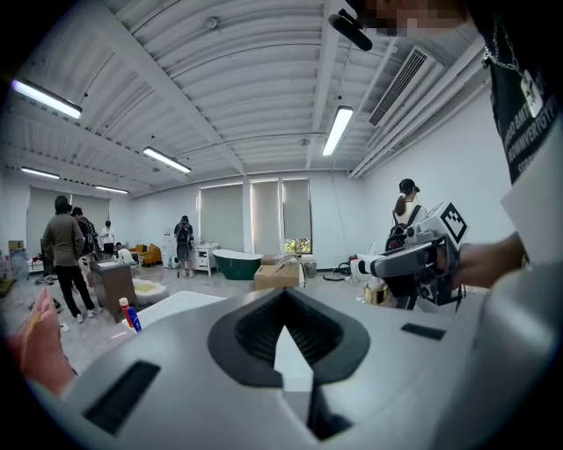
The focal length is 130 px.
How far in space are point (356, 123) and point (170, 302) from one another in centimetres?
342.6

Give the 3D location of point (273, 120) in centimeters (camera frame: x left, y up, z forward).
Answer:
(12.6, 164.7, 176.8)

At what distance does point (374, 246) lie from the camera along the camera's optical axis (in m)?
2.465

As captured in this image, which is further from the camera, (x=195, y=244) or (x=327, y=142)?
(x=195, y=244)

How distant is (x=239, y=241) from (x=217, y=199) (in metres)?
1.480

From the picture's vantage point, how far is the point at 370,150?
2086 millimetres

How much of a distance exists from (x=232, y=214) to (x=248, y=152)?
1775 millimetres

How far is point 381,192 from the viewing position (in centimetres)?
255.1

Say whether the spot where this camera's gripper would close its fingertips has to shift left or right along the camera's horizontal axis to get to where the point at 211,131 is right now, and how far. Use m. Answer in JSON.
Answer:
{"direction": "left", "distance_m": 1.153}

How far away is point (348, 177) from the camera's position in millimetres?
3273

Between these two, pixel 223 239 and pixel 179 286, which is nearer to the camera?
pixel 179 286

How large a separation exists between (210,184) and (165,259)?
289.0 centimetres

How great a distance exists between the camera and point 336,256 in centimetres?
329.3

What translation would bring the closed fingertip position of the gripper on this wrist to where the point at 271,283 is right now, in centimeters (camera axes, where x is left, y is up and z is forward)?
(16.1, -86.1, 185.3)

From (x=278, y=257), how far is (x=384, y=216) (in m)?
2.510

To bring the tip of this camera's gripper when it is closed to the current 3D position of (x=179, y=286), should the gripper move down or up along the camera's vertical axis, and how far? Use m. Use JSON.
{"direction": "down", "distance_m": 1.287}

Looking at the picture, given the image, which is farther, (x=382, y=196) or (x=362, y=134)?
(x=382, y=196)

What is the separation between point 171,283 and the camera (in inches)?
93.21

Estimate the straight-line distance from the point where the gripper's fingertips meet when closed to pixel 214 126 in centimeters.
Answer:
258.0

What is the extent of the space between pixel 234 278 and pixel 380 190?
12.950 ft

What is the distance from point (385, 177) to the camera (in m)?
2.323

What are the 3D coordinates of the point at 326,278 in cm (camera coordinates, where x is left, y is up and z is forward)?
(-105.2, -123.0, 284.6)

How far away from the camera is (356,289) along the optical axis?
209.7 cm

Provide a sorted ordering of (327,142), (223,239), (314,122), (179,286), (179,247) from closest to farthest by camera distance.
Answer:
1. (314,122)
2. (327,142)
3. (179,286)
4. (179,247)
5. (223,239)

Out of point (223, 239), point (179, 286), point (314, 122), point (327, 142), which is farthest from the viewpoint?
point (223, 239)

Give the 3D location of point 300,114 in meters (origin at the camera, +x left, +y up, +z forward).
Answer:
(-0.287, 1.655, 1.631)

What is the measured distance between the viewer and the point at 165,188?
3.604 meters
